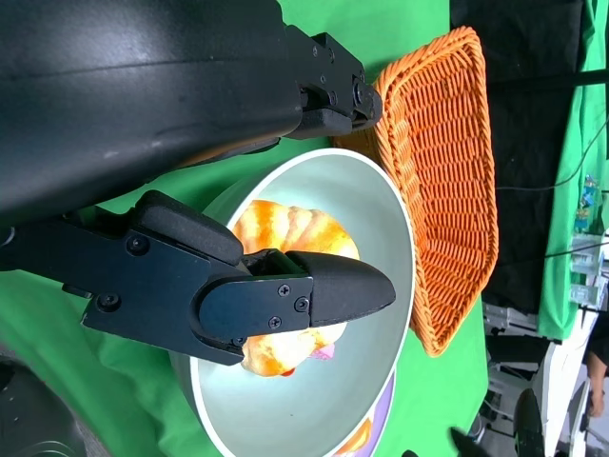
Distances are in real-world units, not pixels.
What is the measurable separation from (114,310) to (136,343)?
0.585 feet

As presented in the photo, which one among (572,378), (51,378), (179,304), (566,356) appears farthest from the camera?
(572,378)

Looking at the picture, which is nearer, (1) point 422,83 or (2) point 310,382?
(2) point 310,382

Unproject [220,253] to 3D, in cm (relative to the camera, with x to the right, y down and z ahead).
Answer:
(-2.3, 0.6, 9.6)

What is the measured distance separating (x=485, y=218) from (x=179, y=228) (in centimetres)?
44.4

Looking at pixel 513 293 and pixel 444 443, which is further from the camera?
pixel 513 293

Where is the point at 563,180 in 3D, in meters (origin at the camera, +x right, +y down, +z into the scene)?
(0.540, -0.105, 0.787)

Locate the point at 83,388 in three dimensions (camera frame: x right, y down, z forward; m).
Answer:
(-0.147, 0.103, 0.237)

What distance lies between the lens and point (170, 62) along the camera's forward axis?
68 millimetres

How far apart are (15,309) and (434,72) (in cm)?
40.7

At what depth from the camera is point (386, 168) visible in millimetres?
285

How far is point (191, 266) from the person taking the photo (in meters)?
0.091

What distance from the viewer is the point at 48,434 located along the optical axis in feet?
1.220

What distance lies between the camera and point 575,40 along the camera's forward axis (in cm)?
66.4

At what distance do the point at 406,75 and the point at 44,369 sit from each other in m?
0.316

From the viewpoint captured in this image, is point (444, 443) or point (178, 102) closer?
point (178, 102)

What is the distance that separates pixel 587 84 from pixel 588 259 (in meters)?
0.427

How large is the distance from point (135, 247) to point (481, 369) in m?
0.818

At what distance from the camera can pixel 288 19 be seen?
0.998 feet

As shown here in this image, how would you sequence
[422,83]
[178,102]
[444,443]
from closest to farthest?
[178,102] < [422,83] < [444,443]

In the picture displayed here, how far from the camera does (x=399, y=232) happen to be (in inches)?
11.86

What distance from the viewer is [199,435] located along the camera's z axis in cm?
28.8

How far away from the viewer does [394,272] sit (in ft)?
1.053
